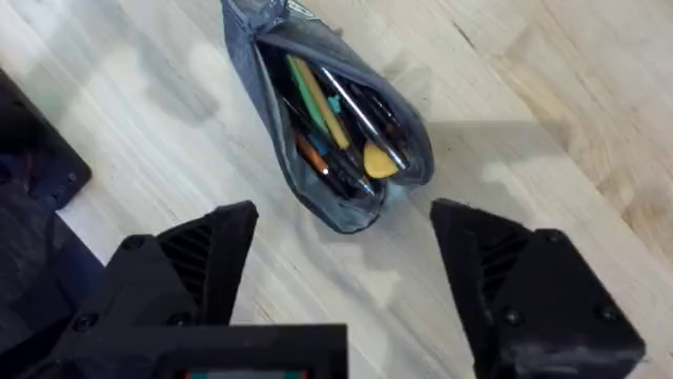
Q1. What is the distance between the surface at <150, 63> and the surface at <536, 58>, measured point to point? Roughly is fine.
A1. approx. 37 cm

Q2. Checking: how far is the surface at <150, 63> from my camera right now? Roughly is fine.
A2. approx. 40 cm

Q3. Report the depth value at the surface at <156, 192>. Roughly is fine.
A3. approx. 42 cm

Q4. What's the camera's distance to the surface at <166, 15>? Roughly is fine.
A4. approx. 39 cm

Q5. How far off is the surface at <386, 187> from the surface at <445, 19>? Roughly is fine.
A5. approx. 16 cm

